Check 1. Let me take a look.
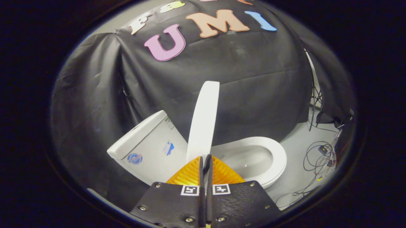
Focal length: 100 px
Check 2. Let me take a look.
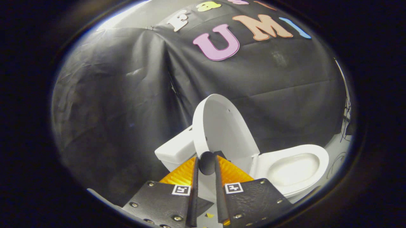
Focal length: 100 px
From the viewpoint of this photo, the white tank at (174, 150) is 0.20 m away.
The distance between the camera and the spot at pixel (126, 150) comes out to 0.41 m.
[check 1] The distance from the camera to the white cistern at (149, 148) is 0.30 m.
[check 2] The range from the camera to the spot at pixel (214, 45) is 0.56 m.
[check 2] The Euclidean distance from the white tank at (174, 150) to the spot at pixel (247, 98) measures 0.58 m.
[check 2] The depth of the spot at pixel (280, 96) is 0.51 m.
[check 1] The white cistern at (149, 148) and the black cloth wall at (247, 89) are 0.65 m apart.
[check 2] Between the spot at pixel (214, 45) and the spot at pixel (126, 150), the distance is 0.94 m.
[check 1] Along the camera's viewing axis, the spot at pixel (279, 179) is 0.47 m out.
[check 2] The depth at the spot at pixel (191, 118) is 0.70 m.
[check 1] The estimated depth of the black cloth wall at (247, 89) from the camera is 0.61 m.
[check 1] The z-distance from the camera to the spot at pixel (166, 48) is 0.53 m.
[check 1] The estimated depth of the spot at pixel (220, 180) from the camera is 0.08 m.
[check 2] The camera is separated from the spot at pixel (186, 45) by 0.64 m.
